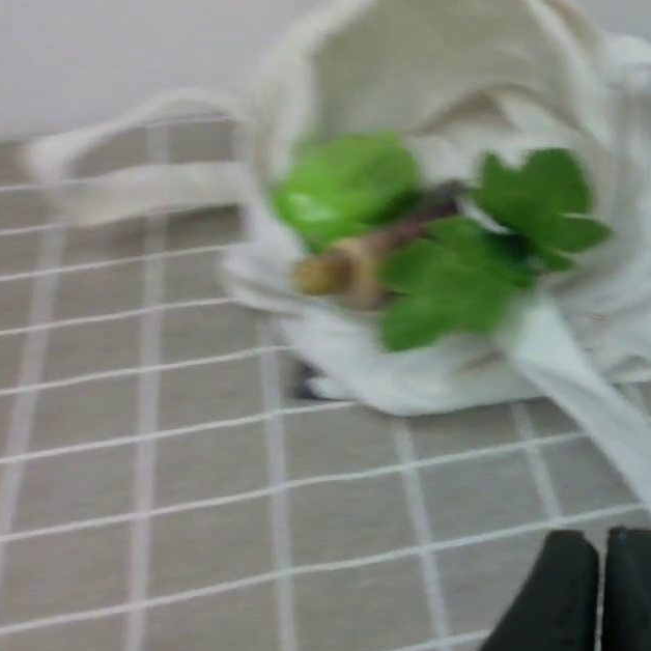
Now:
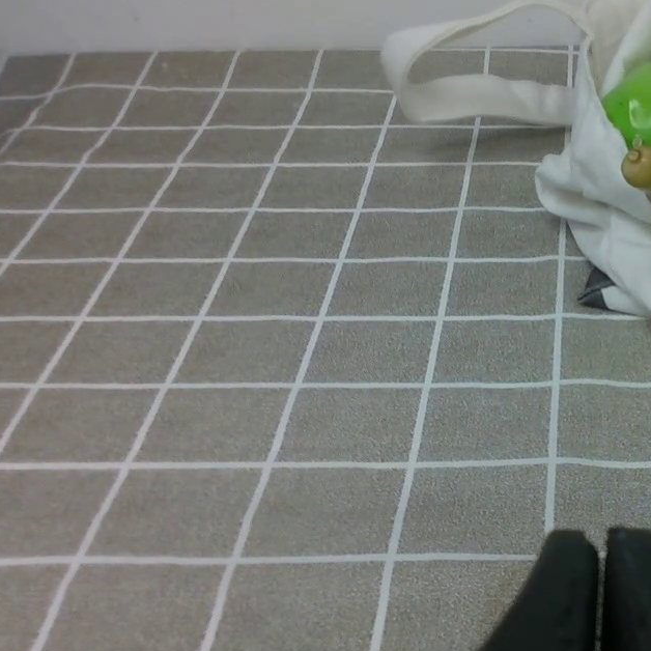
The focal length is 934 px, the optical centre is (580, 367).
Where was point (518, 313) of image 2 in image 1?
[229, 418]
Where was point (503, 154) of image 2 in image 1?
[189, 239]
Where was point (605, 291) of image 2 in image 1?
[314, 381]
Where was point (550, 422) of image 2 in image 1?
[277, 531]
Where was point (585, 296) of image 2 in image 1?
[295, 388]
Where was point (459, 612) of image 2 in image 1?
out of view
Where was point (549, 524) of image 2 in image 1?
[288, 643]
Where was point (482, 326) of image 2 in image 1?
[193, 438]
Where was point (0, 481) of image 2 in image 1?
out of view
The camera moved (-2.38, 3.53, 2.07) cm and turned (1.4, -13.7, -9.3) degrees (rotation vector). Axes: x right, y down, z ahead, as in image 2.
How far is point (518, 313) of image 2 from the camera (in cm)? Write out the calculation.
In image 1: (229, 418)
Lens distortion: small
Without the rotation = (229, 418) rotated by (-1.4, 13.7, 9.3) degrees = (461, 401)
Shift in y = 401 - 313 = 88 px
Pixels from centre = 401 - 367 = 34 px
Depth = (focal length × move down - pixels from centre × move ahead) / shift = (934 × 3.53 - 34 × 2.07) / 88 = (3297.02 - 70.38) / 88 = 3226.64 / 88 = 36.7 cm
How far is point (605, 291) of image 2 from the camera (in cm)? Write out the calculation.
In image 1: (314, 381)
Lens distortion: small
Without the rotation = (314, 381) rotated by (-1.4, 13.7, 9.3) degrees = (543, 379)
Shift in y = 379 - 291 = 88 px
Pixels from centre = 379 - 367 = 12 px
Depth = (focal length × move down - pixels from centre × move ahead) / shift = (934 × 3.53 - 12 × 2.07) / 88 = (3297.02 - 24.84) / 88 = 3272.18 / 88 = 37.2 cm
